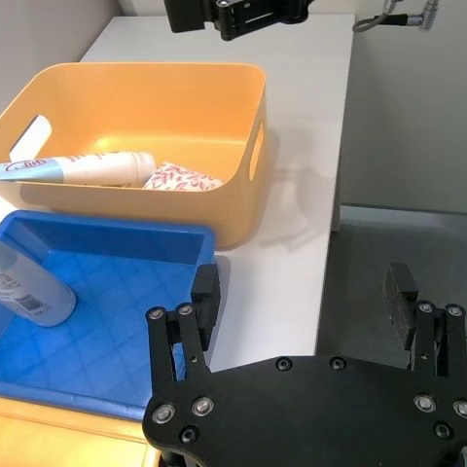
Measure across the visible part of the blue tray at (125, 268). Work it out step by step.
Physical size ≈ 18.3 cm
Opposite edges: (73, 407), (104, 219)
Size in the image = sqrt((104 - 73)^2 + (407 - 219)^2) = 191 px
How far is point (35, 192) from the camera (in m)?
0.38
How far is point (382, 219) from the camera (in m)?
1.45
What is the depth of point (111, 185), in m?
0.42
